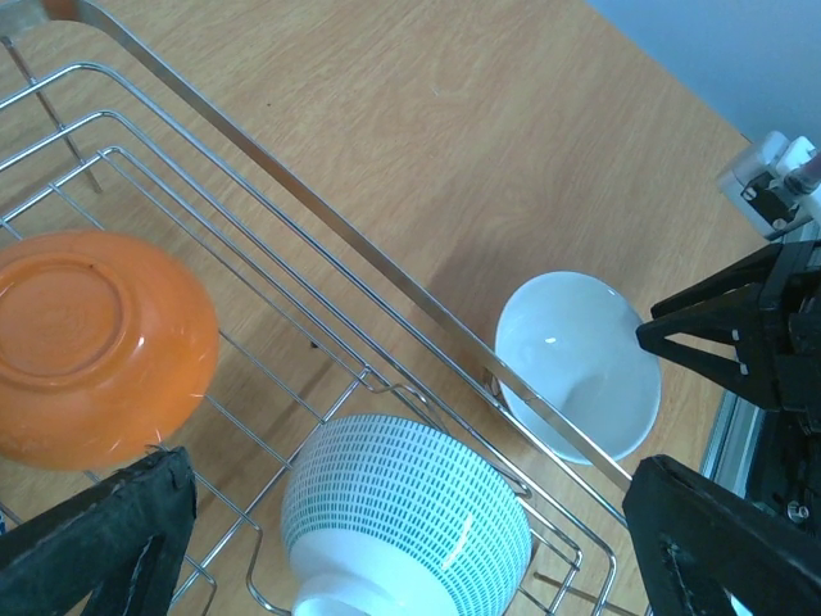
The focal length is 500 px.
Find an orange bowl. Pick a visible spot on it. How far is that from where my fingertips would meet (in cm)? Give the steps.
Where the fingertips would meet: pixel (409, 482), depth ≈ 9.5 cm
Orange bowl: pixel (109, 340), depth ≈ 20.3 cm
Forward = object depth - fingertip depth = 20.3 - 9.5 = 10.8 cm
Right of the fingertips ≈ -12.1 cm
Down from the fingertips ≈ -1.9 cm
Straight-line distance = √(forward² + right² + down²) = √(10.8² + (-12.1)² + (-1.9)²) = 16.3 cm
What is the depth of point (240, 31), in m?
0.360
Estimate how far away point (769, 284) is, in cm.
24.5
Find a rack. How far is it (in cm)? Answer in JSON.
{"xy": [177, 193], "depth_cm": 31.1}
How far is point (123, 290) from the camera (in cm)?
21.0
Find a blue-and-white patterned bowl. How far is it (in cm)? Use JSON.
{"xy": [403, 525], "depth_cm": 17.6}
